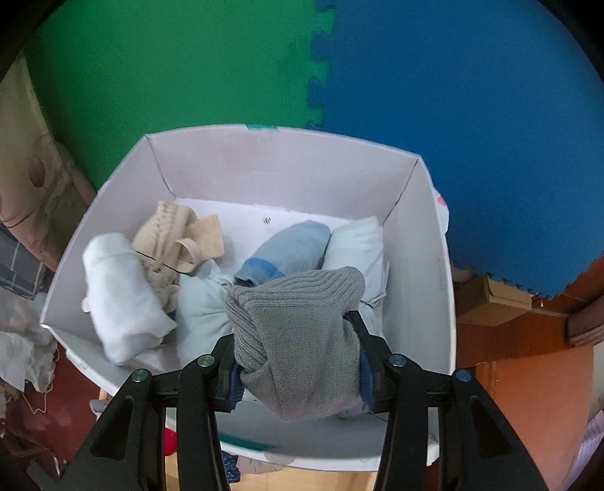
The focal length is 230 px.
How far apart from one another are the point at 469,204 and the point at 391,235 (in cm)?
26.3

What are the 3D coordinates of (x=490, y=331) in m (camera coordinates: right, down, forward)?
(0.784, 0.314, 0.686)

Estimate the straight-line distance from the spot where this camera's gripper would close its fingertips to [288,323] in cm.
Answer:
5.0

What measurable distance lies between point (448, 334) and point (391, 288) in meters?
0.103

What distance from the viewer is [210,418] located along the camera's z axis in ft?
0.167

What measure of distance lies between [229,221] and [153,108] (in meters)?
0.288

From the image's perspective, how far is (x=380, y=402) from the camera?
6.0 cm

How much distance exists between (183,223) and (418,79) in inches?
13.13

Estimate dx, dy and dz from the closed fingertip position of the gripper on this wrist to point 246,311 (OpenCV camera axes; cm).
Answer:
(-2.1, -1.7, -4.8)

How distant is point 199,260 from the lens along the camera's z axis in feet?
0.651

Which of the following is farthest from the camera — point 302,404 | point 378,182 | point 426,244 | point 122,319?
point 378,182

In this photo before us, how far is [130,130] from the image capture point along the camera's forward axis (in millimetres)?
331

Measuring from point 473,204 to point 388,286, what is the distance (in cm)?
30.4

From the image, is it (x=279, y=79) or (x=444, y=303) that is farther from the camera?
(x=279, y=79)

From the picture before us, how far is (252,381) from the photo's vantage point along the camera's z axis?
2.89 inches

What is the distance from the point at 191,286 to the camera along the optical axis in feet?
0.617

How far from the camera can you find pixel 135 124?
0.319 metres

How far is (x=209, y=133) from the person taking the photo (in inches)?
7.86

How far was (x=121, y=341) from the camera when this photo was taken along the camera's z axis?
0.375 feet

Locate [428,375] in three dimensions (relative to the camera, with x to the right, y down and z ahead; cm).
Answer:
(4.6, 4.3, 6.6)

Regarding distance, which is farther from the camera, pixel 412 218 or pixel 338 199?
pixel 338 199

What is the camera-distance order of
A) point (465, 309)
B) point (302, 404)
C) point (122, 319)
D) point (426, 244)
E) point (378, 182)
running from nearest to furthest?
1. point (302, 404)
2. point (122, 319)
3. point (426, 244)
4. point (378, 182)
5. point (465, 309)

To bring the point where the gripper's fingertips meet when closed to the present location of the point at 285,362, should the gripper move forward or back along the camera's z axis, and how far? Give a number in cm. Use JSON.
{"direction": "back", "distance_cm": 5.4}

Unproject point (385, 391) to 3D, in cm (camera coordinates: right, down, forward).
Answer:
(2.8, 4.4, 6.3)

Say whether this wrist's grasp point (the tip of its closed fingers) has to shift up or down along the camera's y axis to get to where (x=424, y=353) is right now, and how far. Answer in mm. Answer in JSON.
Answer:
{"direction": "down", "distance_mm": 27}

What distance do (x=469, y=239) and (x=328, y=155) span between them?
1.373ft

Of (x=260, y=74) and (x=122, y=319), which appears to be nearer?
(x=122, y=319)
